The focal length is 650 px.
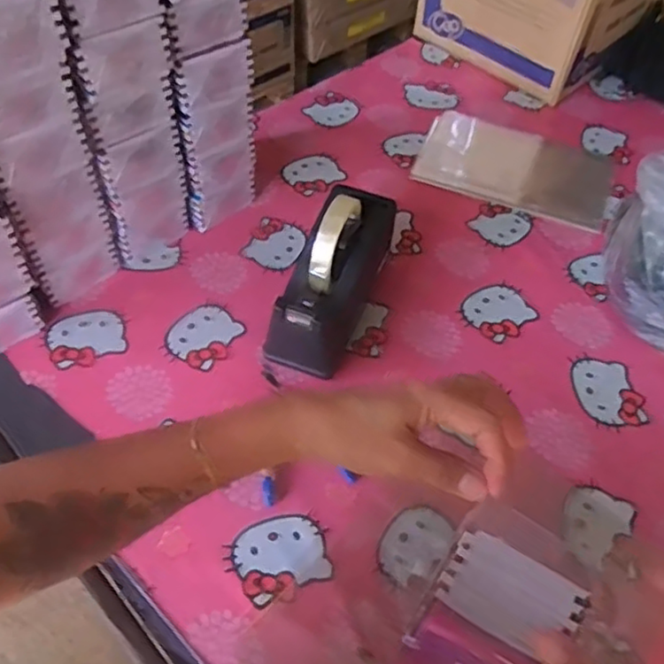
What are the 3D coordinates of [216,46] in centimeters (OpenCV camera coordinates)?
(-11.6, -28.6, 65.3)

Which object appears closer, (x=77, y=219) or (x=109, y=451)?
(x=109, y=451)

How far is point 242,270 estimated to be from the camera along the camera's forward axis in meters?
0.780

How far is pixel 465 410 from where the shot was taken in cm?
39.1

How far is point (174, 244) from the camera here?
2.624 ft

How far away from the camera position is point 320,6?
2.474 metres

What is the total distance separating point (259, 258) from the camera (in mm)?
793

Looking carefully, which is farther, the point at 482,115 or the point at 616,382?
the point at 482,115

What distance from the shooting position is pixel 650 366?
0.730 metres

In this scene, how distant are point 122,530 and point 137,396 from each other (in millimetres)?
290

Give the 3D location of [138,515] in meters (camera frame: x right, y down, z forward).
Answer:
(-0.115, 0.109, 0.388)

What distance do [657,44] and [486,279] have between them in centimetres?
59.5

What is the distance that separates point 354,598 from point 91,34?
52.2 cm

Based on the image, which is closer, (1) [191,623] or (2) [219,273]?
(1) [191,623]

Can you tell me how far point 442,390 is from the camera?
39.3cm

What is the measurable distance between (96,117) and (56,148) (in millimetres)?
47

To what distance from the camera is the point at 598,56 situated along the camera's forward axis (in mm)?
1077

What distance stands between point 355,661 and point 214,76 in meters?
0.566

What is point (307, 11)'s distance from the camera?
2.436 meters

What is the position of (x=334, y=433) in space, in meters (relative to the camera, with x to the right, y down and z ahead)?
(0.001, 0.061, 0.391)

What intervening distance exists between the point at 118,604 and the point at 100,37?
47.8cm

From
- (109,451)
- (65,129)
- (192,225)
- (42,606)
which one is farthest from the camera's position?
(42,606)

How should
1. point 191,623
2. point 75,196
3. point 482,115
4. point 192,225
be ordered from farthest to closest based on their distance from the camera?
point 482,115 → point 192,225 → point 75,196 → point 191,623
